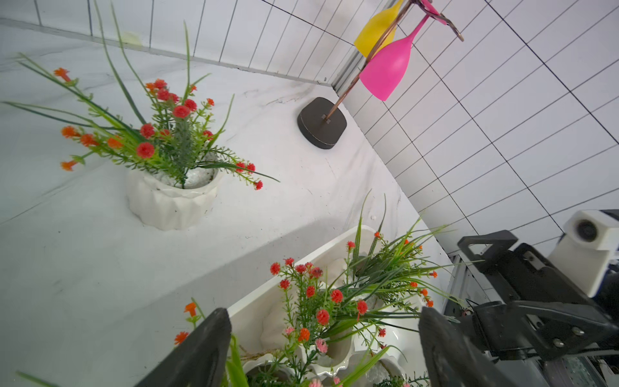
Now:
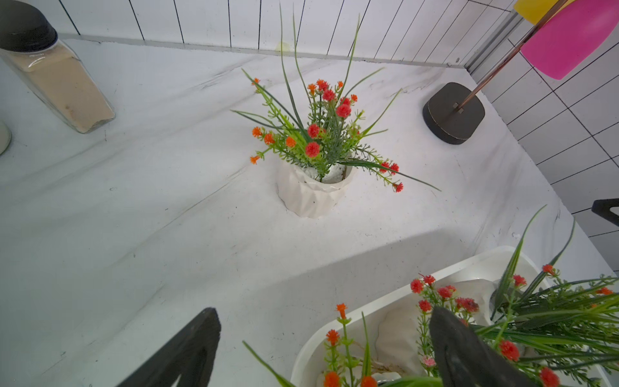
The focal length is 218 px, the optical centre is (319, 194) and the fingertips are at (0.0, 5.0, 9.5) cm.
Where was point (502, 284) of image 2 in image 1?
[354, 254]
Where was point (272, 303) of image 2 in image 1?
[129, 335]
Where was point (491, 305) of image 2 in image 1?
[351, 273]
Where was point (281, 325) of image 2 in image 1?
[143, 357]
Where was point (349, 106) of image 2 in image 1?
[192, 108]
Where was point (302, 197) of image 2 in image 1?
[159, 208]
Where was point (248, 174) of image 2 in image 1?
[80, 188]
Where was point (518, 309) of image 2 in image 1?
[365, 270]
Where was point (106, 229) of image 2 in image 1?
out of view
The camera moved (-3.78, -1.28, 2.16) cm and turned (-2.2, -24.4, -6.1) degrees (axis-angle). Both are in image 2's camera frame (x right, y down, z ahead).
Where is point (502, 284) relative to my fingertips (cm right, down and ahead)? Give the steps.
Same point in image 1: (354, 254)
Lens distortion: small
Corrected for the turn = (354, 254) rotated by (2.2, 24.4, 6.1) degrees = (454, 264)
Disparity in x = 454 − 502 = -48 px
Pixels from centre = 454 − 319 = 135 px
Depth = (focal length × move right − pixels from centre × move ahead) / disparity = (218 × (-3.78) − 135 × 2.16) / (-48) = (-824.04 − 291.6) / (-48) = -1115.64 / (-48) = 23.2 cm
Right of the camera ≈ 19.4 cm
Down from the camera ≈ 9.1 cm
Offset = (right, down, depth) − fingertips = (19.4, 9.1, 23.2) − (0.0, 5.0, 9.5) = (19.4, 4.1, 13.7) cm
Is that point where the fingertips would close? no
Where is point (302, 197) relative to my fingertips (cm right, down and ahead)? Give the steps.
Same point in image 1: (159, 208)
Lens distortion: small
Corrected for the turn = (159, 208) rotated by (2.2, 24.4, 6.1) degrees = (273, 188)
Disparity in x = 273 − 302 = -29 px
Pixels from centre = 273 − 319 = -46 px
Depth = (focal length × move right − pixels from centre × move ahead) / disparity = (218 × (-3.78) − (-46) × 2.16) / (-29) = (-824.04 − (-99.36)) / (-29) = -724.68 / (-29) = 25.0 cm
Right of the camera = (x − centre x) × depth / focal length = (302 − 319) × 25.0 / 218 = -1.9 cm
Down from the camera = (y − centre y) × depth / focal length = (197 − 194) × 25.0 / 218 = 0.3 cm
Offset = (right, down, depth) − fingertips = (-1.9, 0.3, 25.0) − (0.0, 5.0, 9.5) = (-1.9, -4.7, 15.5) cm
Is that point where the fingertips would close? no
